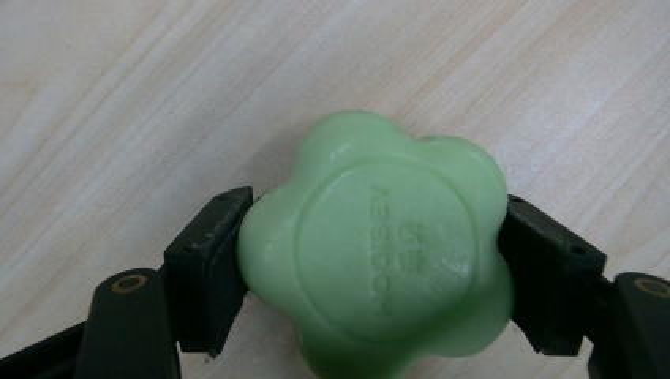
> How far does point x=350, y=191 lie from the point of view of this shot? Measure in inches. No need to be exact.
That's 3 inches.
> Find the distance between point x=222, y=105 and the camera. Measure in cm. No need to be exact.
Around 11 centimeters.
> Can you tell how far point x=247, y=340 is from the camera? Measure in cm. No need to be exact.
Its depth is about 11 centimeters.
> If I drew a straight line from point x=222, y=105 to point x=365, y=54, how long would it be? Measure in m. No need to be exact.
Around 0.05 meters, point to point.
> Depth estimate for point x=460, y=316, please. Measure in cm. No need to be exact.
It's about 7 centimeters away.
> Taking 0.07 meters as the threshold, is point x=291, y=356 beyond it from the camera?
yes
